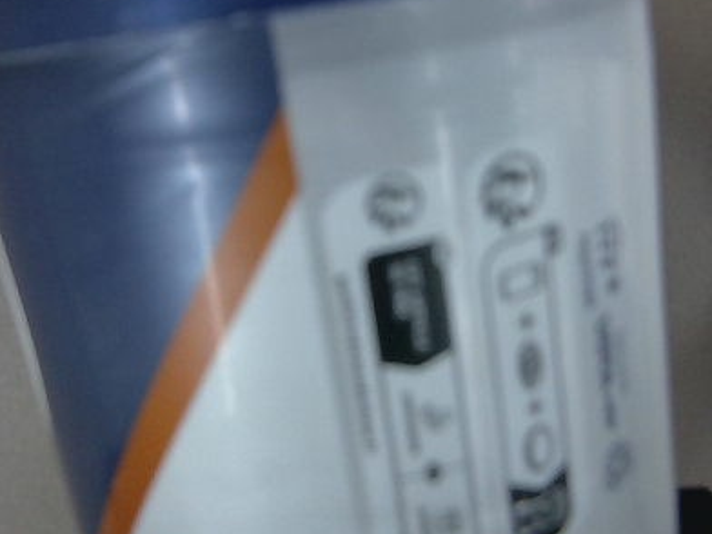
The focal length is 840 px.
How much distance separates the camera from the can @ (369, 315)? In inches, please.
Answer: roughly 2.8 in
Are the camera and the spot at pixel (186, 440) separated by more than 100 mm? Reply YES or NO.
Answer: NO
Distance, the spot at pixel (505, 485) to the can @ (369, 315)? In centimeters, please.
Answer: roughly 2.2 cm
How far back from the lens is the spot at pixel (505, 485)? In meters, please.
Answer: roughly 0.079 m
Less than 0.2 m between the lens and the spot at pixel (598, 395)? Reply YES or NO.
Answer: YES
